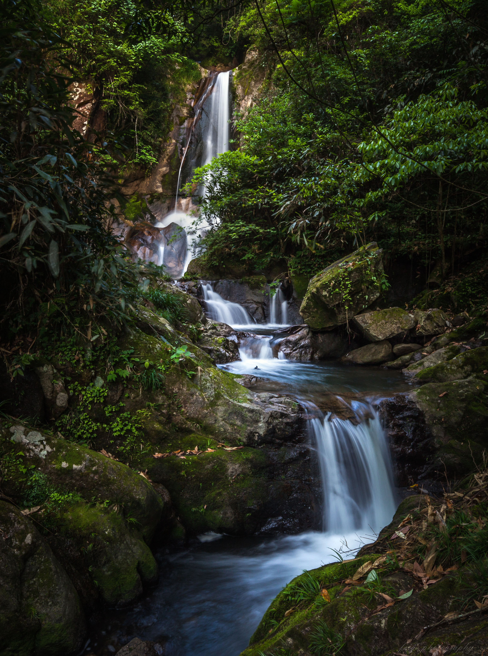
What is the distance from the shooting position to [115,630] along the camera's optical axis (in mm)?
2924

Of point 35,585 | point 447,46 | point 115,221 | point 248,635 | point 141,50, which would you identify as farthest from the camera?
point 141,50

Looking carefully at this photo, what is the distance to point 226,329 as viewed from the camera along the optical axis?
9156mm

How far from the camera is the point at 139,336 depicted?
15.3 feet

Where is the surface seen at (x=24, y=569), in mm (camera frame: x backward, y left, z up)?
(-2598, 1603, -1762)

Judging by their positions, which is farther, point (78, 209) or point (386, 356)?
point (386, 356)

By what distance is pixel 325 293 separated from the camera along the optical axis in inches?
349

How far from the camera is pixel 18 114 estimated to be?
3295 mm

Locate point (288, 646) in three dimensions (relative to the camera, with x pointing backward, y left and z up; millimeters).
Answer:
(-1932, -243, -1725)

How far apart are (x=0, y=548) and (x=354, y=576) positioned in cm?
245

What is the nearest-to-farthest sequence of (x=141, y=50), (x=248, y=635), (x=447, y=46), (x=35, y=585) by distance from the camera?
(x=35, y=585)
(x=248, y=635)
(x=447, y=46)
(x=141, y=50)

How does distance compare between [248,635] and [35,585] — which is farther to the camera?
[248,635]

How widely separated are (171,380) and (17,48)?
350 centimetres

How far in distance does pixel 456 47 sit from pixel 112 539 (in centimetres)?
1346

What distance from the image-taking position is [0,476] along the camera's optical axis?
3057mm

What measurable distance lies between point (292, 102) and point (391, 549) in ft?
45.8

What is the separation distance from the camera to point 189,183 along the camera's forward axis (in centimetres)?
1619

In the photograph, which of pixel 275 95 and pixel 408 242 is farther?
pixel 275 95

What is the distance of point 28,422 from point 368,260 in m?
7.98

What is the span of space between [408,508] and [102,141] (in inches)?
189

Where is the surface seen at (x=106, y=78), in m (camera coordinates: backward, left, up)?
(-15.39, 5.94, 10.77)

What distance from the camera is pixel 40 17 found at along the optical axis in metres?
5.13

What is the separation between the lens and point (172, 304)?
24.3 ft
